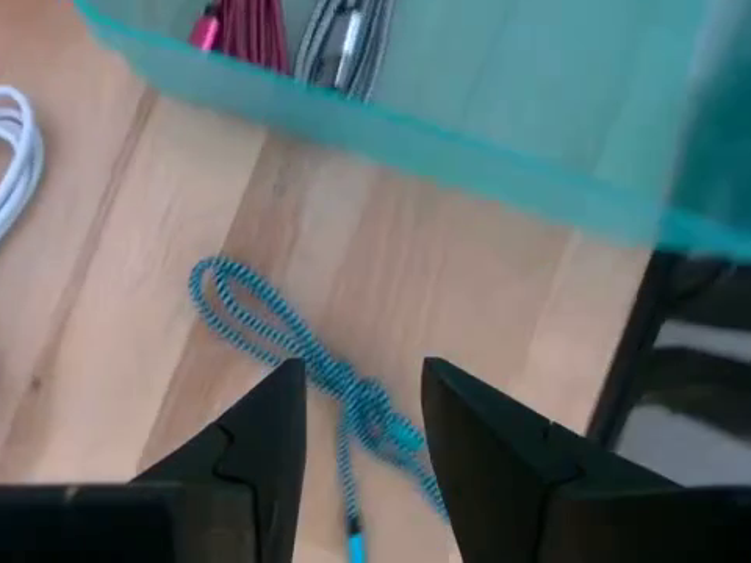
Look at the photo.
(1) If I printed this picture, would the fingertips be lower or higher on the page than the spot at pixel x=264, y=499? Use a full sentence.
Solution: The fingertips are higher in the picture.
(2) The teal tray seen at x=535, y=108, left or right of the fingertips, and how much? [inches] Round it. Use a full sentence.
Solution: The left/right gap between the gripper fingers and the teal tray measures 3 inches right.
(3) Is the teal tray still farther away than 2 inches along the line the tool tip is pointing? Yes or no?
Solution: yes
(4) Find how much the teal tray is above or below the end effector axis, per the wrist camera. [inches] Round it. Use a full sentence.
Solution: According to the wrist camera, the teal tray sits relative to the claw's center line at 2 inches up.
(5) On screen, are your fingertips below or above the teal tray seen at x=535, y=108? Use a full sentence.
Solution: In the photo, the fingertips are below the teal tray seen at x=535, y=108.
